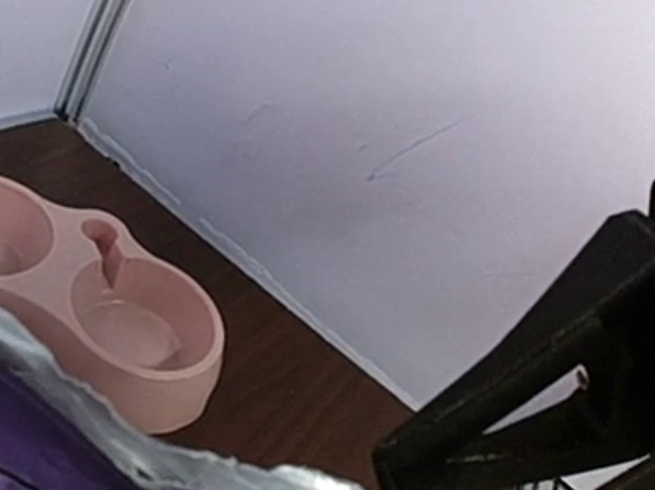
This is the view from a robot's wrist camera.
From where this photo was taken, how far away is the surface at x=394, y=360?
27.8 in

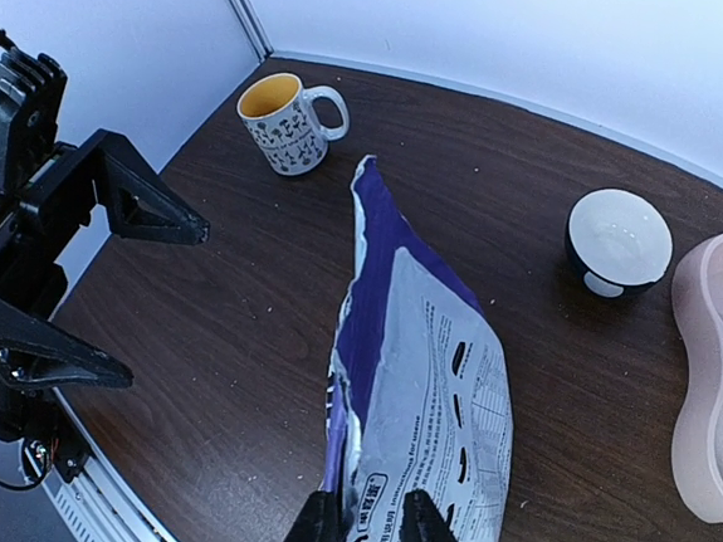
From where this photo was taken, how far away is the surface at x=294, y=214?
21.6 in

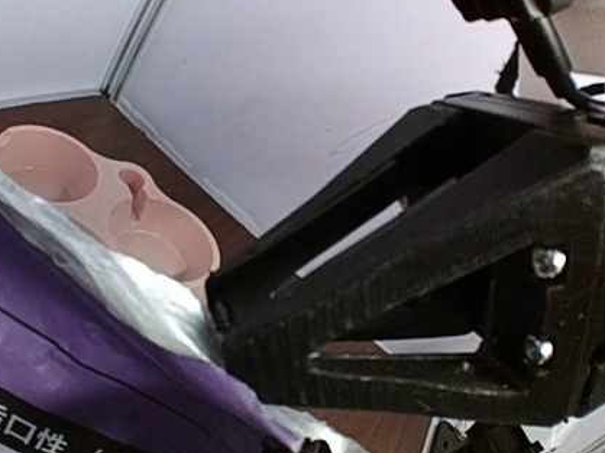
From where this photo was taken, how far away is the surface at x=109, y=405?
3.7 in

